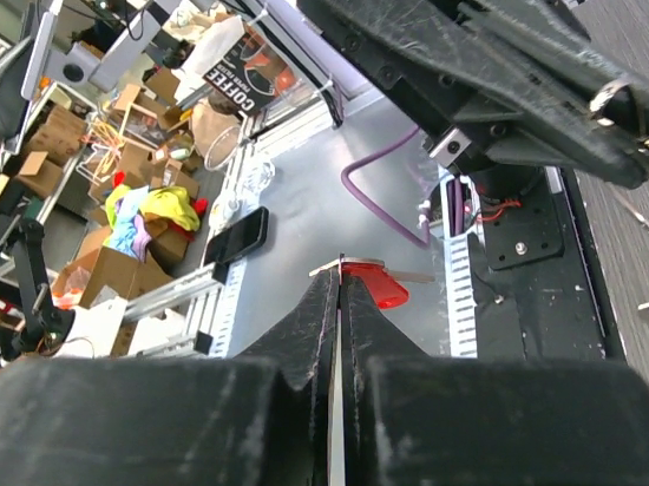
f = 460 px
Query: Kindly provide the distance between the spot at pixel x=364, y=186 and the spot at pixel x=247, y=76. Give it in inches.
Result: around 16.3 inches
Query: What's the depth to the spot at pixel x=43, y=185, in inches?
Result: around 113.5 inches
Query: So how far away from us is the spot at pixel x=24, y=155 in this picture, in inches?
Result: around 113.5 inches
Query: distance camera the spot at pixel x=607, y=339
Give it in inches.
Result: around 13.6 inches
Query: What's the range from the camera to the spot at pixel x=205, y=190, in inches?
Result: around 104.3 inches
Query: What's the range from the camera to the spot at pixel x=364, y=186, in inches?
Result: around 24.7 inches
Query: How far is the spot at pixel x=312, y=217 away from the spot at pixel x=205, y=190, in inches?
Result: around 82.8 inches
